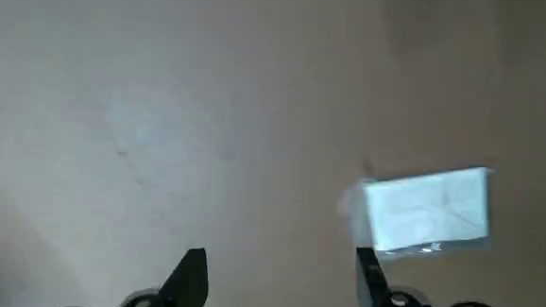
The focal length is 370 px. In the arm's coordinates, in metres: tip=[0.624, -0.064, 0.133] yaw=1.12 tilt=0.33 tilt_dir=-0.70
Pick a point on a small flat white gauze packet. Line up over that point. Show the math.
Small flat white gauze packet: pixel (430, 209)
Going straight down, the gripper lands at: (306, 132)
Gap right in the picture ≈ 0.098 m
Gap up in the picture ≈ -0.066 m
Picture right, in the arm's axes = (cos(yaw), sin(yaw)) = (cos(1.12), sin(1.12)) = (0.436, 0.900)
Picture up, in the arm's axes = (-sin(yaw), cos(yaw)) = (-0.900, 0.436)
Move = gap right × picture right + gap up × picture up = 0.098 × (0.436, 0.900) + (-0.066) × (-0.900, 0.436) = (0.102, 0.059) m
New position = tip + move = (0.624, -0.064) + (0.102, 0.059) = (0.726, -0.005) m
Distance to move = √(0.102² + 0.059²) = 0.118 m
Already lined up (within 0.02 m)? 0.118 ≥ 0.02, so no
